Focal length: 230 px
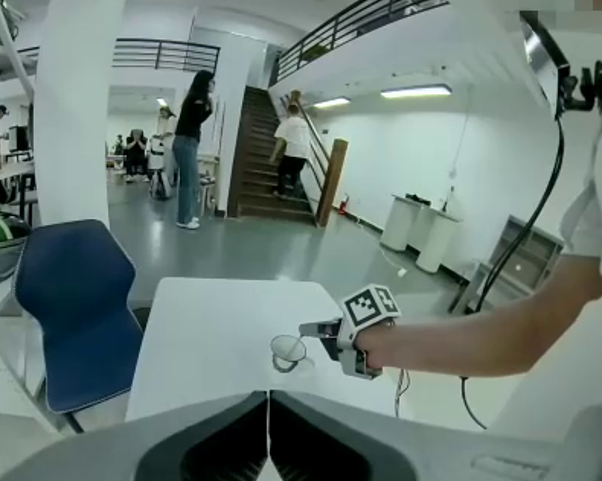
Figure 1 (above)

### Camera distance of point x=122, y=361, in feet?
1.9ft.

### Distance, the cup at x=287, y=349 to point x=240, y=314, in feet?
0.8ft.

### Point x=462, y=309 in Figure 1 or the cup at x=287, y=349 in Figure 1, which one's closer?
The cup at x=287, y=349 in Figure 1.

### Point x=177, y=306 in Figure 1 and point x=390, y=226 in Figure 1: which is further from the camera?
Point x=390, y=226 in Figure 1.

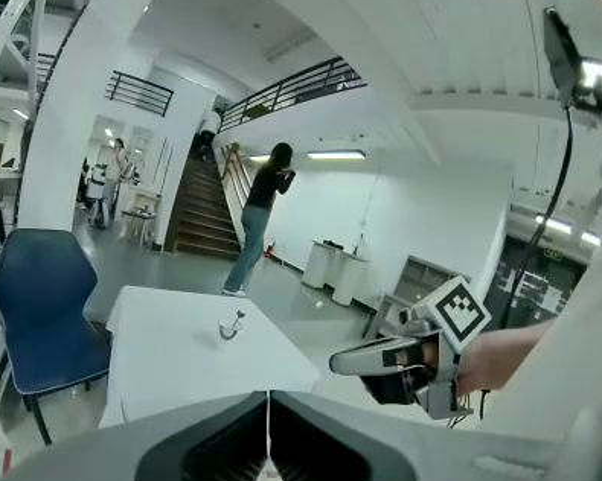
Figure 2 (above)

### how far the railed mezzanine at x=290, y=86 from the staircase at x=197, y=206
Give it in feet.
10.3ft.

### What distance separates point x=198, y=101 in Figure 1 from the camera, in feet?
6.6ft.

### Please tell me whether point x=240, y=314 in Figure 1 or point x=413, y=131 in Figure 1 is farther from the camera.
Point x=413, y=131 in Figure 1.

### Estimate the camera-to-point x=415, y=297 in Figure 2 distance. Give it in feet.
9.7ft.

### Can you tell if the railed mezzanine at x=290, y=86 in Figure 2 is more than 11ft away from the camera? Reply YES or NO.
YES.

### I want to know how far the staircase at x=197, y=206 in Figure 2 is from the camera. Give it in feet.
13.1ft.

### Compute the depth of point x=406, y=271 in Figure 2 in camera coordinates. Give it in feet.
10.3ft.

